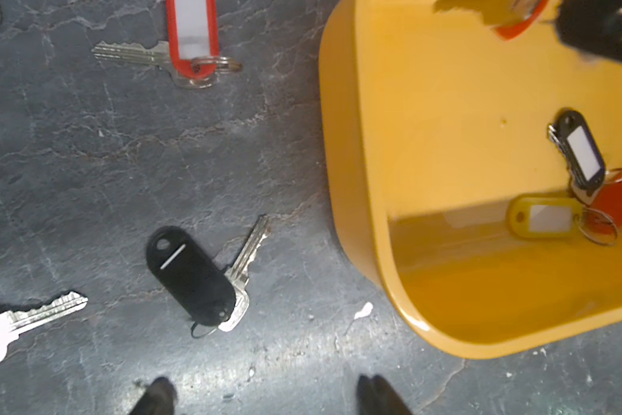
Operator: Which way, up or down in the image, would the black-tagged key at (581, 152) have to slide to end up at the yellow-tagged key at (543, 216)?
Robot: Down.
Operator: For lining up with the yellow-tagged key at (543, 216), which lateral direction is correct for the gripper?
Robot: Right.
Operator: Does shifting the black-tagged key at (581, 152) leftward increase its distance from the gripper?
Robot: No.
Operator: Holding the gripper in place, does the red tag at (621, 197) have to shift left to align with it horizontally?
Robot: Yes.
